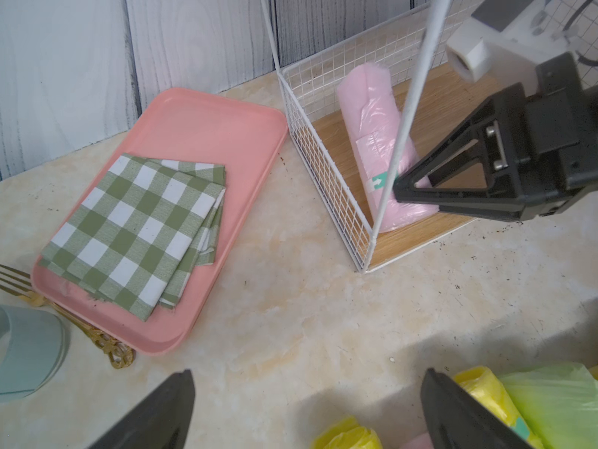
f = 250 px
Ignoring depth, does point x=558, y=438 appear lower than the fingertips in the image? Yes.
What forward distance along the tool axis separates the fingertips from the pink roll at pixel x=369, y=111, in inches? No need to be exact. Something like 7 in.
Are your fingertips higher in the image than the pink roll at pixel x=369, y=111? No.
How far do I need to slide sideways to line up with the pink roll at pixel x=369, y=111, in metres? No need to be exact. Something like 0.06 m to the right.
